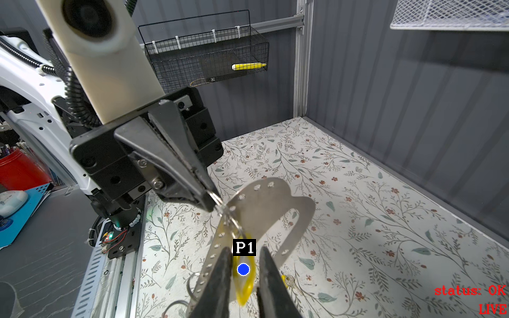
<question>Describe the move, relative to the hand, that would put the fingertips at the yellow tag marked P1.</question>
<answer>Go 0.0 inches right, 0.0 inches down and 0.2 inches back.</answer>
